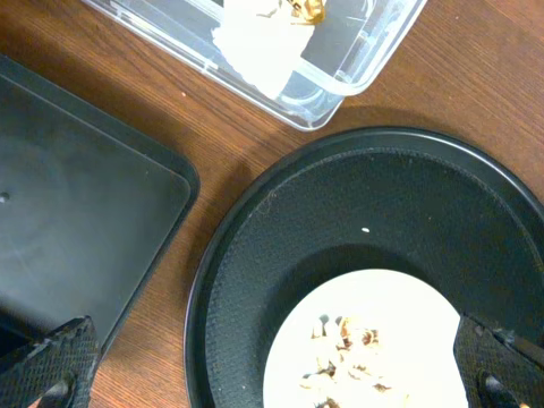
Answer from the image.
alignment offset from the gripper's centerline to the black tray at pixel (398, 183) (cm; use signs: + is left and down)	[-11.0, 5.9]
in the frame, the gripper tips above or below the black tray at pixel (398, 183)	below
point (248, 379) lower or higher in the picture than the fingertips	lower
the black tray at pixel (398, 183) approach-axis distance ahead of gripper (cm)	24.5
